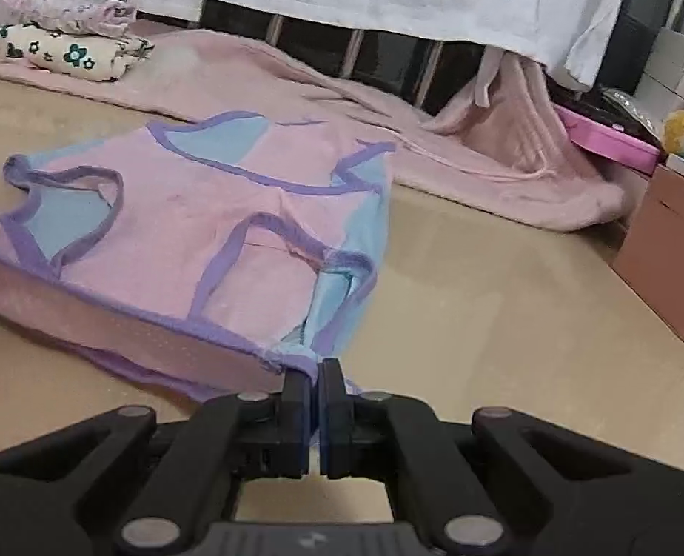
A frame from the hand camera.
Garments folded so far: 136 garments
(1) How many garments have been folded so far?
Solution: 136 garments
(2) What's the depth to the surface at 394,426 in m?
Solution: Estimated at 0.089 meters.
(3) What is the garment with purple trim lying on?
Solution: The garment with purple trim is lying on a beige surface.
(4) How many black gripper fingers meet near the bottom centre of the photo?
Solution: Two black gripper fingers meet near the bottom centre of the photo.
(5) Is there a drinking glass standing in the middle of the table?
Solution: No, there is no drinking glass standing in the middle of the table.
(6) How far is the beige tabletop at 503,298 from me, looking through this camera in m?
Solution: Roughly 0.401 meters.
